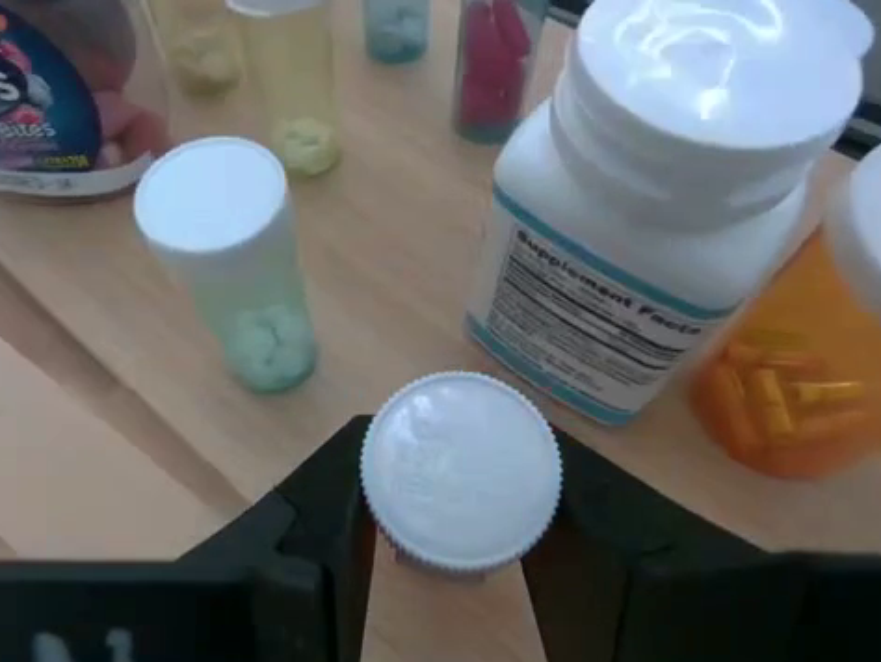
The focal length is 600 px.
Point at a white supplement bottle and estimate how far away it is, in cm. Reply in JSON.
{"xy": [671, 205], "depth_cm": 8.8}
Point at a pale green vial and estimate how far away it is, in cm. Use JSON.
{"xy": [231, 261], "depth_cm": 10.4}
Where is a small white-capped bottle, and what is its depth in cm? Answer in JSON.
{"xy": [461, 471], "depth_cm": 7.8}
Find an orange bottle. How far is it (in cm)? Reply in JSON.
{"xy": [820, 354], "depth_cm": 10.6}
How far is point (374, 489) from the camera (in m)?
0.078
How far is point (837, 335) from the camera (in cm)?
10.1
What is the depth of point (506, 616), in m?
0.127
